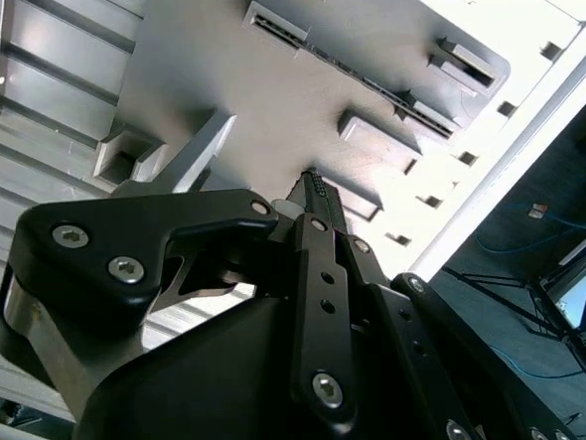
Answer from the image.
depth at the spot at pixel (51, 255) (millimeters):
70
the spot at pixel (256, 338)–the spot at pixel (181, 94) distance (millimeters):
227
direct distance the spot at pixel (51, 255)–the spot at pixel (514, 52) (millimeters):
276
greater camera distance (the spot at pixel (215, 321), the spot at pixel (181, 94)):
spot at pixel (181, 94)
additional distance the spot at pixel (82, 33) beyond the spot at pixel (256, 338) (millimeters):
176
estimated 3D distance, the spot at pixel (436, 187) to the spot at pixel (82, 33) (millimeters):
267
